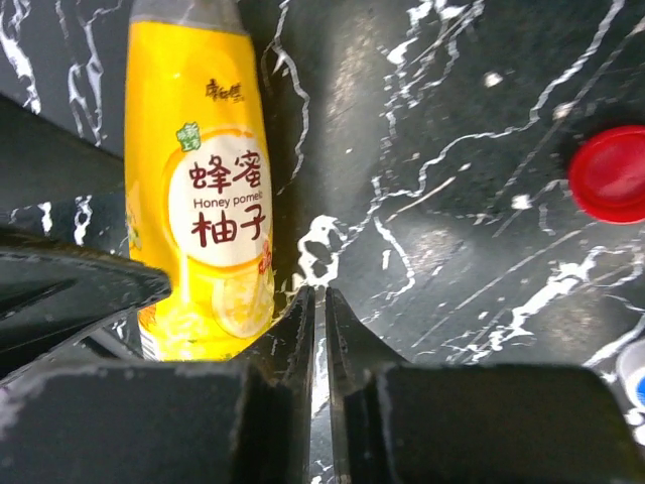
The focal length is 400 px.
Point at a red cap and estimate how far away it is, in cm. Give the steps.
Position in the image: (608, 166)
Edge pixels: (606, 131), (606, 221)
Apparent span = 221 - 131 = 90 px
Real span: about 3.1 cm
Depth = focal length * real span / apparent span = 400 * 3.1 / 90 = 13.8 cm
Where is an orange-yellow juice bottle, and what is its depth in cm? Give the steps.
Position in the image: (198, 182)
Edge pixels: (126, 181), (269, 176)
Apparent span = sqrt((269 - 126)^2 + (181 - 176)^2) = 143 px
Real span: about 5.8 cm
Depth = focal length * real span / apparent span = 400 * 5.8 / 143 = 16.2 cm
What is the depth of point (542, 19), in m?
0.13
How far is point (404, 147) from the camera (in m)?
0.17
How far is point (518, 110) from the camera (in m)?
0.14
